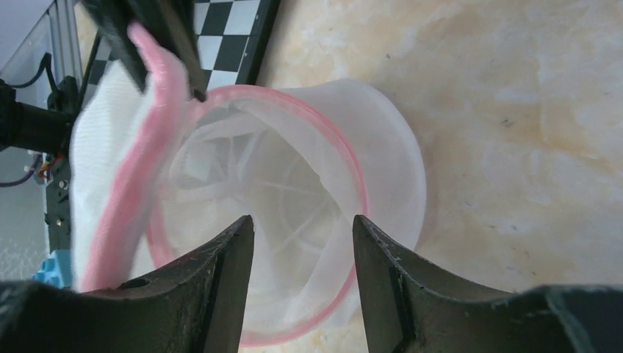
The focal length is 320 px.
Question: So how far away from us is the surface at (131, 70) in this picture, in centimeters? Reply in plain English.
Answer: The camera sees the surface at (131, 70) at a depth of 9.0 cm.

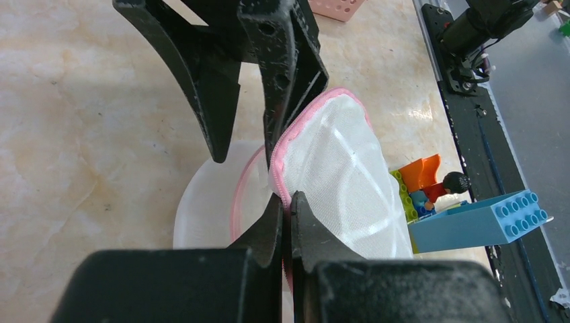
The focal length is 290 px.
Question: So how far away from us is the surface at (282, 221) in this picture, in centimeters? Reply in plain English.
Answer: The camera sees the surface at (282, 221) at a depth of 11.2 cm.

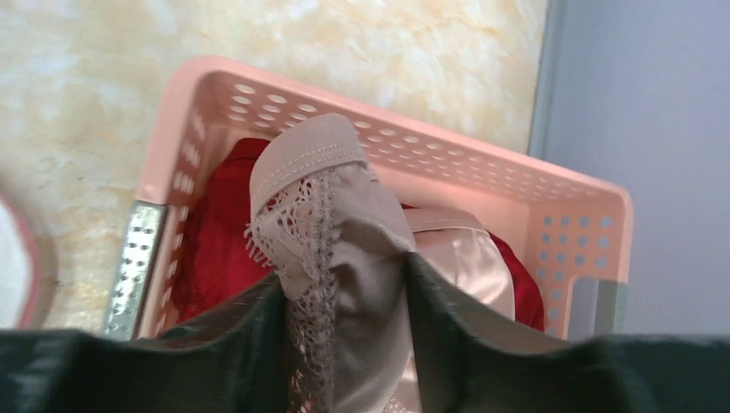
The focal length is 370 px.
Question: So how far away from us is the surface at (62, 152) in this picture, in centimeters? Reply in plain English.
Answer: The camera sees the surface at (62, 152) at a depth of 20.0 cm.

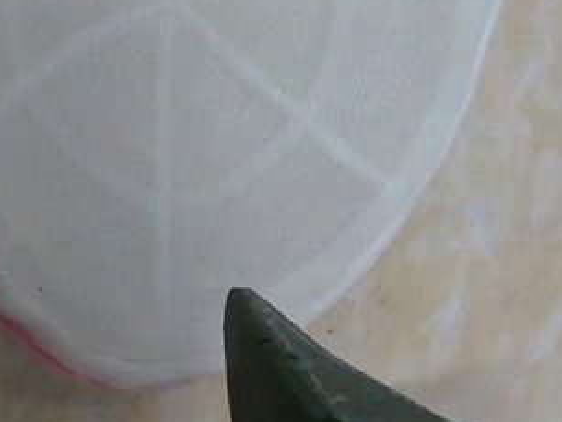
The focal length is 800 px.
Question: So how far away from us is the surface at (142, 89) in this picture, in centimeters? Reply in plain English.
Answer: The camera sees the surface at (142, 89) at a depth of 17.0 cm.

